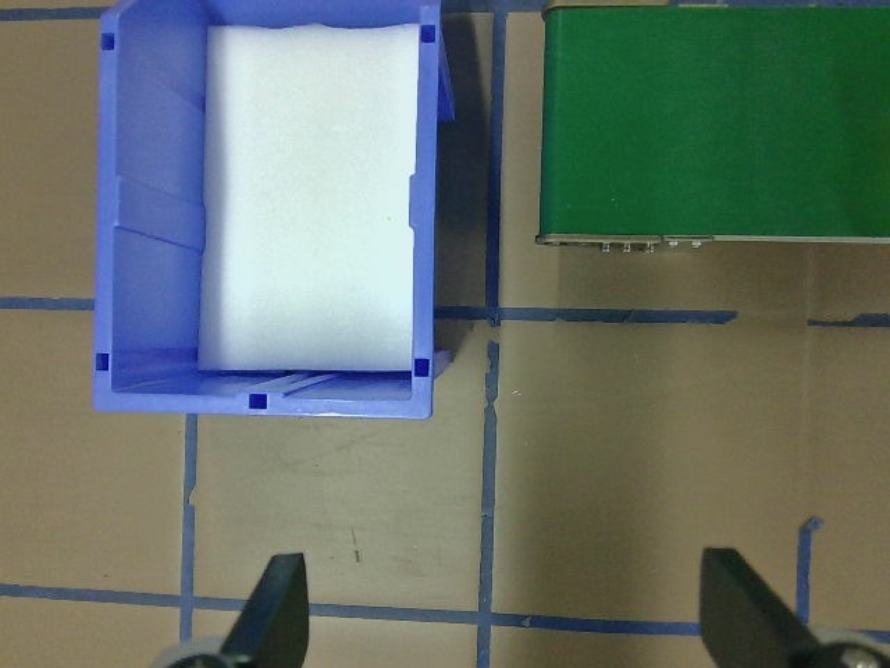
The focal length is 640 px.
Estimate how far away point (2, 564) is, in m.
0.537
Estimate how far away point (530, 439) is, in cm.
50.1
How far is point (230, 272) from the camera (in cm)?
47.7
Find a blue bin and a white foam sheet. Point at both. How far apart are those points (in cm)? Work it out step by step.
Blue bin: pixel (153, 45), depth ≈ 41.5 cm
White foam sheet: pixel (308, 284), depth ≈ 47.3 cm
Offset across the image ≈ 17.4 cm
Depth offset = 47.3 − 41.5 = 5.8 cm
Distance = √(offset across the image² + depth offset²) = √(17.4² + 5.8²) = 18.3 cm
